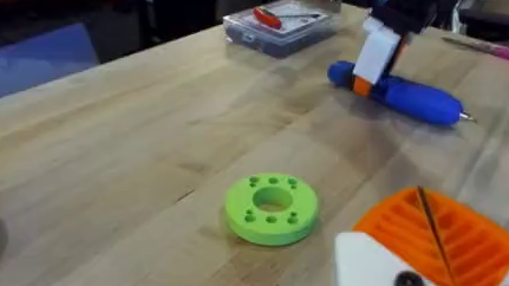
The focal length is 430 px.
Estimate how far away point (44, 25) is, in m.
1.516
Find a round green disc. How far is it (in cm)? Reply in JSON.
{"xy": [272, 200], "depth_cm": 42.9}
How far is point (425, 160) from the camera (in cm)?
52.3
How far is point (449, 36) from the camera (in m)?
0.901
